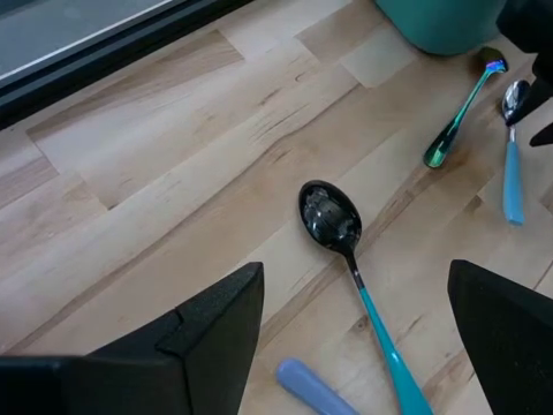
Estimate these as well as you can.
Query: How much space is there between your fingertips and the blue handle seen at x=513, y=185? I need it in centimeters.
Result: Roughly 27.3 cm.
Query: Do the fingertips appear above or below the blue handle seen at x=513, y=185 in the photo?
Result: Below.
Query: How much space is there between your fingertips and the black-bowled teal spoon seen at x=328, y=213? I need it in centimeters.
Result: Roughly 17.0 cm.
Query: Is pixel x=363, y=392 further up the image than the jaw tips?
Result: No.
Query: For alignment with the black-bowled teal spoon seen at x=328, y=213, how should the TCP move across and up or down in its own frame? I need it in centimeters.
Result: 0.7 cm to the left, then 4.2 cm down.
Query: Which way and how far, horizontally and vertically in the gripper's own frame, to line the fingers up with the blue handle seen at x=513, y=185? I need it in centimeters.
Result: 15.7 cm to the right, then 3.5 cm down.
